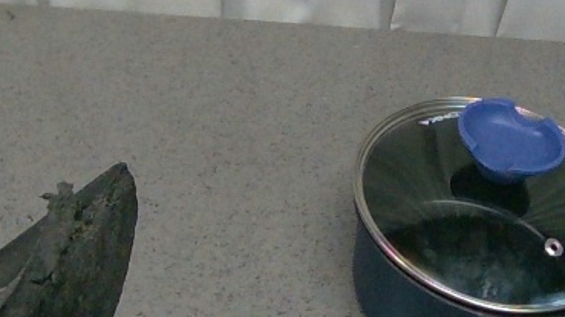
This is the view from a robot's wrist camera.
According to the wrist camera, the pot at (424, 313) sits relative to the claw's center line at eight inches down.
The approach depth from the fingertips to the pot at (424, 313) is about six inches.
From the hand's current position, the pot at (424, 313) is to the right.
